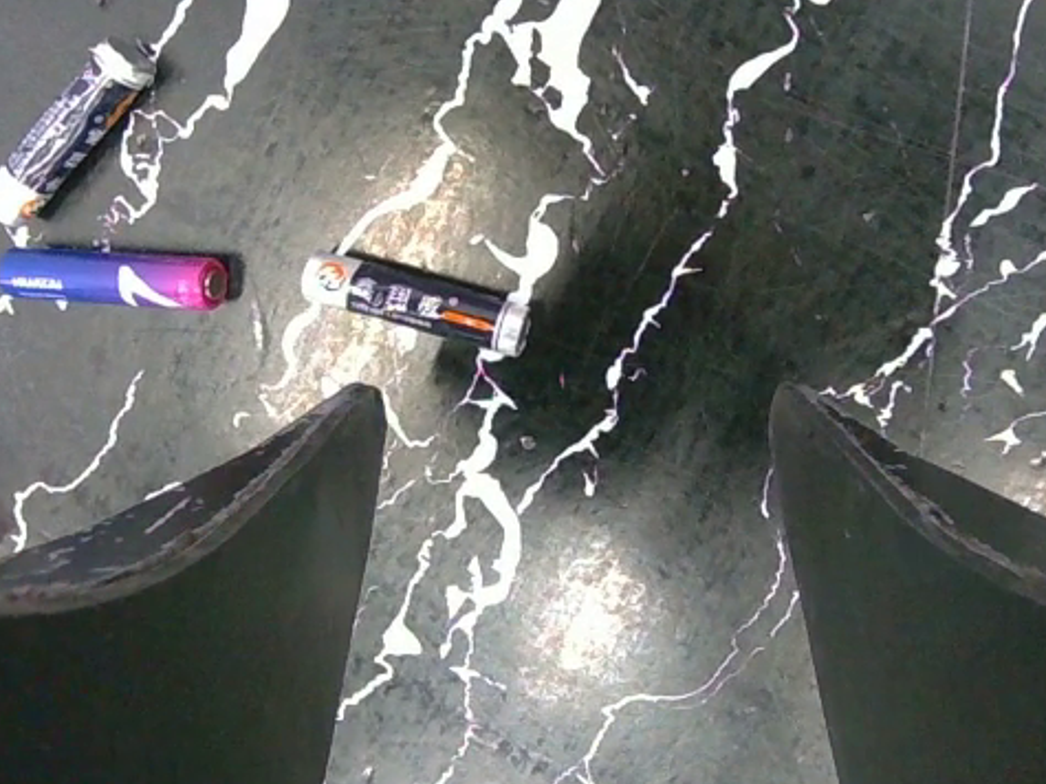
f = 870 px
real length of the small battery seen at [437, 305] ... 4.3 centimeters
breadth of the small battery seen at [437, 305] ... 1.0 centimeters
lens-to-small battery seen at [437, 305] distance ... 15.8 centimeters
